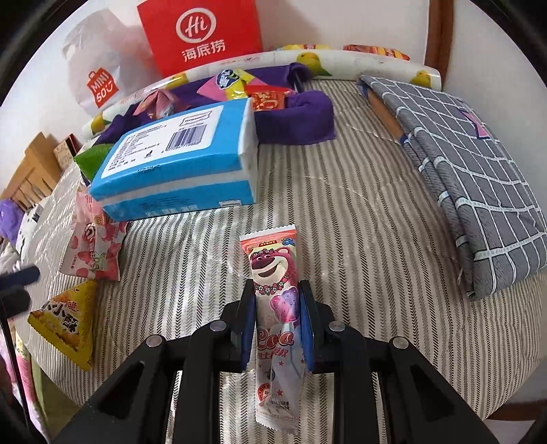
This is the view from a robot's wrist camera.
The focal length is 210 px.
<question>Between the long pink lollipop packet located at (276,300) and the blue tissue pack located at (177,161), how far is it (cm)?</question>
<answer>roughly 11 cm</answer>
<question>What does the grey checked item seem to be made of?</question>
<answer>It seems to be made of fabric.</answer>
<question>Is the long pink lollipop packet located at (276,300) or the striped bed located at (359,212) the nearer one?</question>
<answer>the long pink lollipop packet</answer>
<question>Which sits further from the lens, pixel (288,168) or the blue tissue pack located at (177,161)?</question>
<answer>pixel (288,168)</answer>
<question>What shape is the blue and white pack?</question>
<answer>A rectangular block</answer>
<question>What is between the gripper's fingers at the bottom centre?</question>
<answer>It is a long, narrow pink and white packet with cartoon pictures on it.</answer>
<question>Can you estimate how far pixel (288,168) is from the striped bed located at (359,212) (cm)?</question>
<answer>roughly 8 cm</answer>
